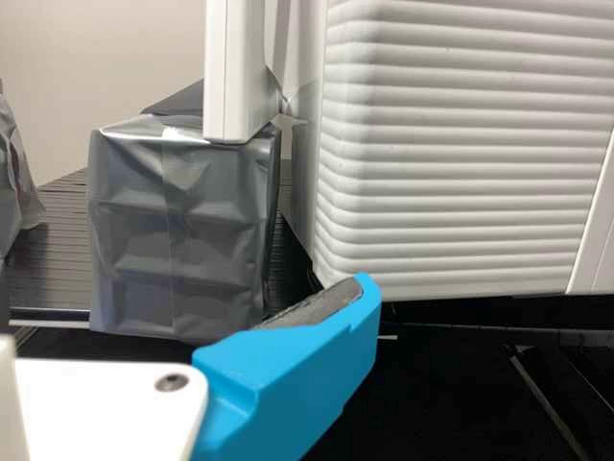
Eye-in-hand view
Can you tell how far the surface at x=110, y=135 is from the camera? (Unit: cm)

19.2 cm

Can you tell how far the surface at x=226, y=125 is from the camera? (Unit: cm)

18.2 cm

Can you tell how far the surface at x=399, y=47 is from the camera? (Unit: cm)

16.5 cm

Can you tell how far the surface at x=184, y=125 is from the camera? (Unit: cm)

20.8 cm

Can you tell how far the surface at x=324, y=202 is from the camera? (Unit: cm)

20.2 cm

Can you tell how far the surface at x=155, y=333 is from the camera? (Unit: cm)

23.1 cm

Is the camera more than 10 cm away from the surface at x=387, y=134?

Yes

